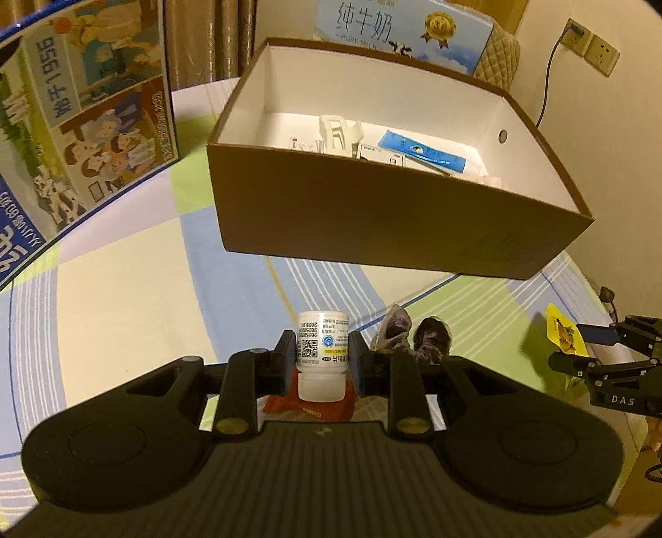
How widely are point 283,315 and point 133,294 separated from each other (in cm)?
13.3

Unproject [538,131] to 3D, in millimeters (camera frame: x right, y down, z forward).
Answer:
(260, -165, 285)

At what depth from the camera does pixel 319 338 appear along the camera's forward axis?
144mm

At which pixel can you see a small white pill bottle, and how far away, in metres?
(323, 350), 0.142 metres

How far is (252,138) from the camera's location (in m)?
0.328

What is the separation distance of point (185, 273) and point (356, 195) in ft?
0.514

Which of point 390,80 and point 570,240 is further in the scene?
point 390,80

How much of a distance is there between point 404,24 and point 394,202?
348 mm

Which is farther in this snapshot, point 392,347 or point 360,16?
point 360,16

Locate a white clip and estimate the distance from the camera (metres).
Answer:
(337, 132), 0.342 metres

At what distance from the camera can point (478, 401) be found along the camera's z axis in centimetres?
6.6

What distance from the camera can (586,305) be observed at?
0.305 metres

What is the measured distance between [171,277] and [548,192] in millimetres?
397

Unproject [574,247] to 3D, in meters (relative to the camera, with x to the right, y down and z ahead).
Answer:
(0.726, -0.055, 0.683)

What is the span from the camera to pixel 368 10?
34.7cm

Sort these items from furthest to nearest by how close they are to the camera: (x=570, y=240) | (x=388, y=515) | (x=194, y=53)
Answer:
1. (x=194, y=53)
2. (x=570, y=240)
3. (x=388, y=515)

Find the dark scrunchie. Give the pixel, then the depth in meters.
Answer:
(418, 339), 0.230 meters

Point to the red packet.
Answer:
(308, 407)

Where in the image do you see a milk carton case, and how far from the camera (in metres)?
[406,29], 0.349 metres

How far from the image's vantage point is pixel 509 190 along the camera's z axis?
0.350 m

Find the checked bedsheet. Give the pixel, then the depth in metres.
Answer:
(123, 314), 0.218 metres

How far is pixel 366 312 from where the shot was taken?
0.259 m

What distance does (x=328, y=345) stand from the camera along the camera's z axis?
5.62 inches
